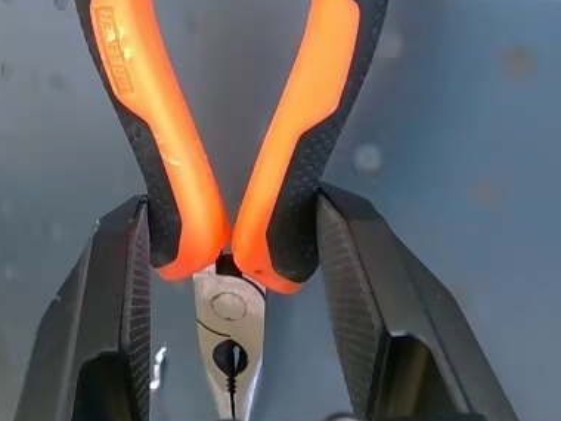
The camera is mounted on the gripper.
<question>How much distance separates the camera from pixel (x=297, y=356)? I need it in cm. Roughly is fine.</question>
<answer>19 centimetres</answer>
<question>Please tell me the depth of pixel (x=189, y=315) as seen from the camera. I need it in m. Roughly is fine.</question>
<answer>0.20 metres</answer>
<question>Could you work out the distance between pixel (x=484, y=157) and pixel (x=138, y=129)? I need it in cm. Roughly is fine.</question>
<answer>9 centimetres</answer>
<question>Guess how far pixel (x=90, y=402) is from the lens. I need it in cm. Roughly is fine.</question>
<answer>8 centimetres</answer>
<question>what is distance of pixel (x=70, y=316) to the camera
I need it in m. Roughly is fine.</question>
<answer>0.08 metres</answer>
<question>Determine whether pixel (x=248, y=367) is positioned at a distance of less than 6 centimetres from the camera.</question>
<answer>no</answer>
